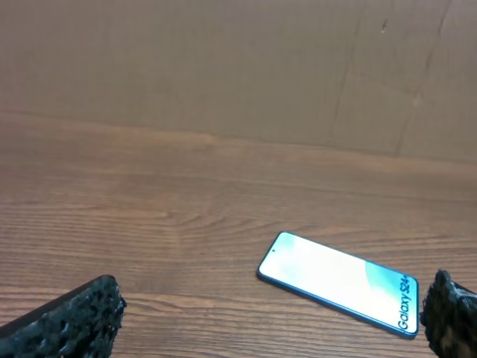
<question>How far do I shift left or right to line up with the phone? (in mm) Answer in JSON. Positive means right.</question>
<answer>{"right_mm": 78}</answer>
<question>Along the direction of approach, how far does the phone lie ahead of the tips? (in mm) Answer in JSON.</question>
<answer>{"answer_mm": 172}</answer>
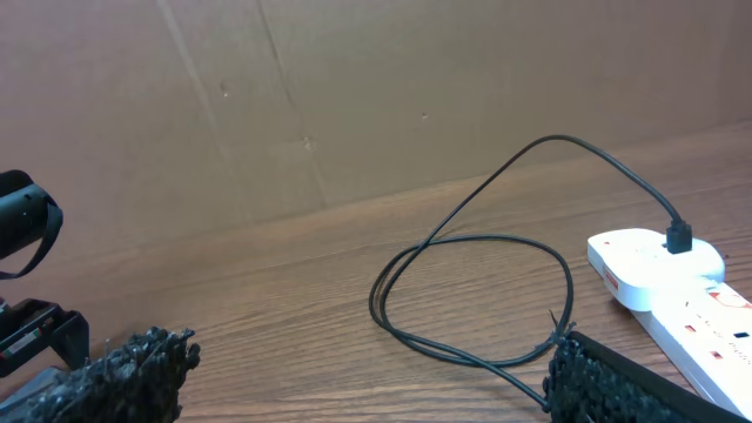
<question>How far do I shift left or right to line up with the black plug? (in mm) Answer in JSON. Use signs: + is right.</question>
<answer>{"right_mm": 212}</answer>
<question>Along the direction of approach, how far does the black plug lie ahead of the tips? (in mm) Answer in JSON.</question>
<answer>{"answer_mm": 162}</answer>
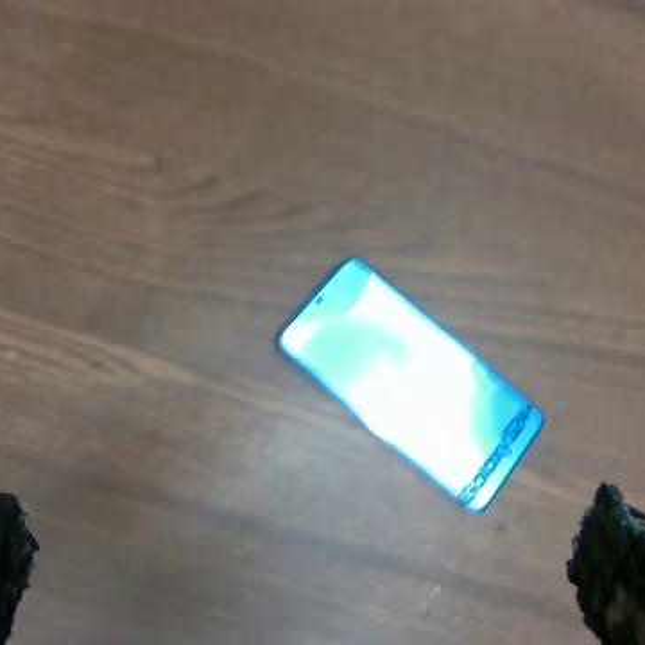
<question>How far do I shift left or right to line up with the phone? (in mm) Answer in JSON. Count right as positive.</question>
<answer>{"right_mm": 69}</answer>
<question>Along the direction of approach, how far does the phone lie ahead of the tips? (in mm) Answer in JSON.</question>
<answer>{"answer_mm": 223}</answer>
